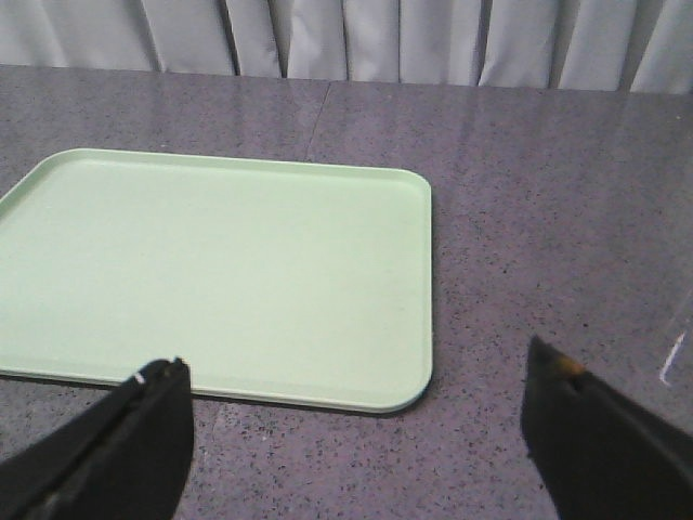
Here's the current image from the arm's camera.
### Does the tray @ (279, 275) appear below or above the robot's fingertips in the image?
The tray @ (279, 275) appears above the robot's fingertips in the image.

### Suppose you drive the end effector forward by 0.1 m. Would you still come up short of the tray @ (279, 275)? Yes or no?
yes

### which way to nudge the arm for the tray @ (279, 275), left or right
Looks like left.

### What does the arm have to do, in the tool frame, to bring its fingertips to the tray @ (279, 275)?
It's 0.054 m to the left, 0.094 m down and 0.279 m forward.

